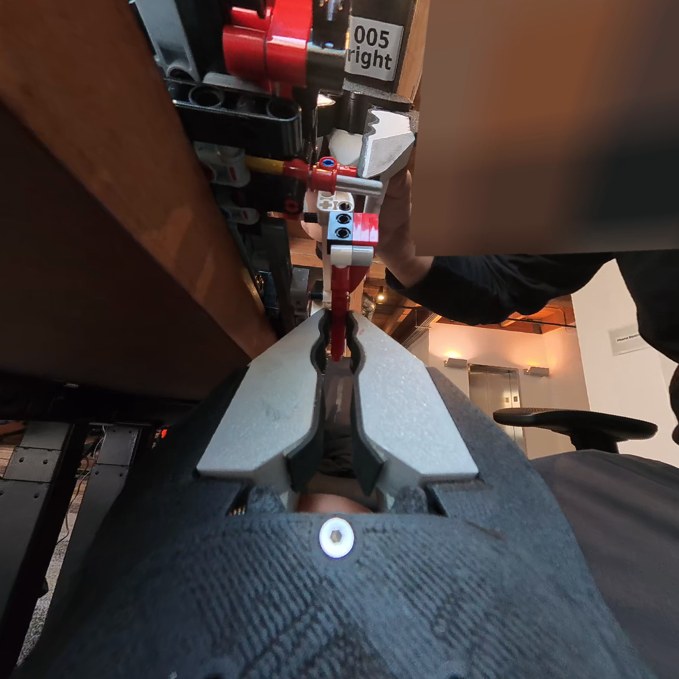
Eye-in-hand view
**hey which is further back, the spot at (339, 69) or the spot at (343, 224)**
The spot at (343, 224)

**I need the actual distance from the spot at (34, 338) to the spot at (632, 360), not the on-screen one.**
3094 millimeters

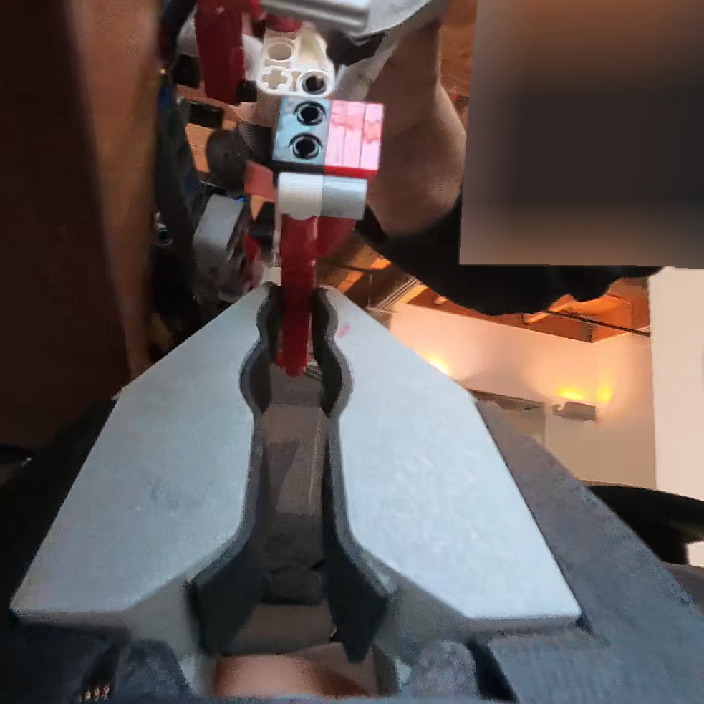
**hey which is further back, the spot at (640, 629) or the spot at (373, 397)**
The spot at (373, 397)

**I need the actual distance from the spot at (290, 432) to the spot at (366, 598), not the on-screen one.**
1412 millimeters

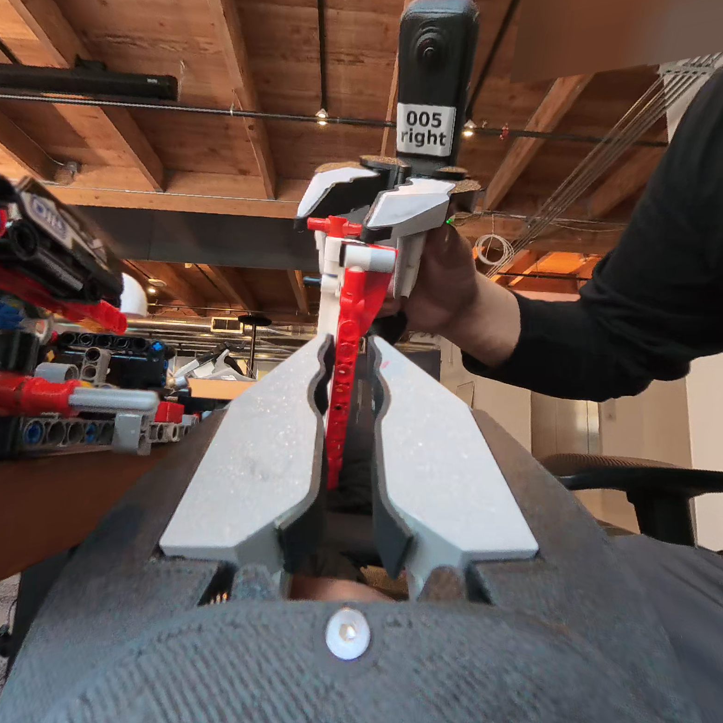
**hey which is further back, the spot at (50, 93) or the spot at (681, 661)**
The spot at (50, 93)

**I need the actual distance from the spot at (180, 379) to the spot at (383, 20), not the on-screen one.**
3378 millimeters

